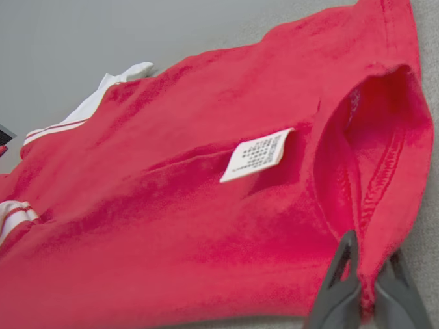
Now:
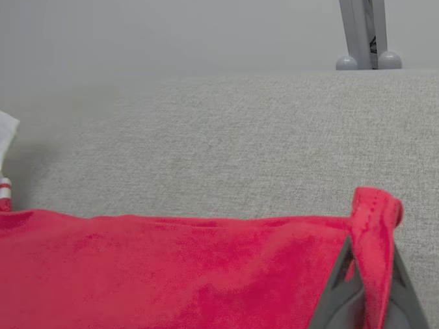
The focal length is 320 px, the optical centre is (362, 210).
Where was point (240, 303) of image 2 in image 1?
[288, 49]
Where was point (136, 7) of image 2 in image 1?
[154, 20]
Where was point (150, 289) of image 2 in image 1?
[235, 67]
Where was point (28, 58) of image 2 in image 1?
[77, 95]
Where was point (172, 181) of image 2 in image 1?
[227, 46]
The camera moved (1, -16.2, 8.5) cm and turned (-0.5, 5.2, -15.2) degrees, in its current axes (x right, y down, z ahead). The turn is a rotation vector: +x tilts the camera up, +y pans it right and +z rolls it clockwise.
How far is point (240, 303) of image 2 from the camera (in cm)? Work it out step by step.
Same point in image 1: (288, 49)
Lens distortion: small
Corrected for the turn = (288, 49) rotated by (0.5, -5.2, 15.2) degrees = (303, 24)
Shift in y = 24 - 303 = -279 px
Pixels from centre = 24 - 210 = -186 px
Depth = (focal length * move down - pixels from centre * move ahead) / shift = (320 * (-16.2) - (-186) * 8.5) / (-279) = (-5184 - (-1581)) / (-279) = -3603 / (-279) = 12.9 cm
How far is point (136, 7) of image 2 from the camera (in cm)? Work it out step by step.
Same point in image 1: (154, 20)
Lens distortion: too large to triangulate
Depth ≈ 51.2 cm
